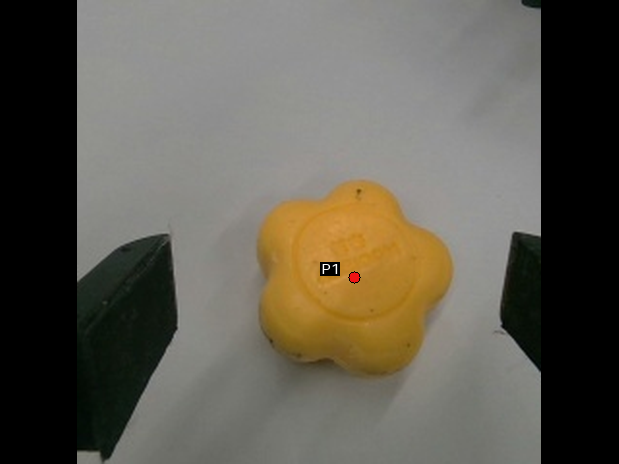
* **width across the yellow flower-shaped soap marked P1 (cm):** 5.9
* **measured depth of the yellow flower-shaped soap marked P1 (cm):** 12.5
